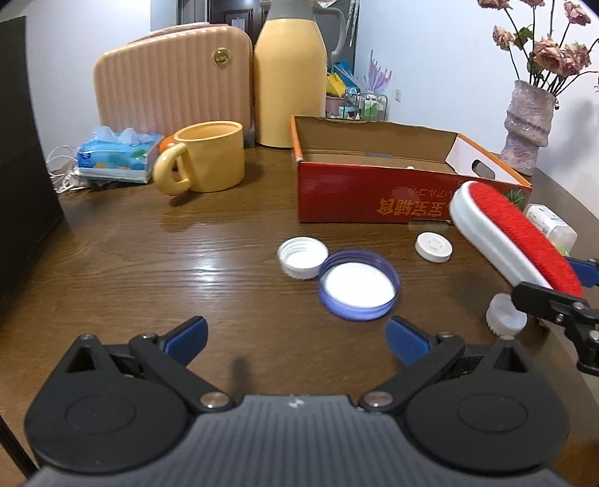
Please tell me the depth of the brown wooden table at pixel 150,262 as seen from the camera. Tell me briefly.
Looks like 9.9 inches.
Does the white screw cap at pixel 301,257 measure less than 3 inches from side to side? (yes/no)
Yes
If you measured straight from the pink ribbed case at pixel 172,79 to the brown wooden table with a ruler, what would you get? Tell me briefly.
I get 13.7 inches.
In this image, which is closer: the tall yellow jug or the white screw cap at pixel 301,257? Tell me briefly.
The nearer one is the white screw cap.
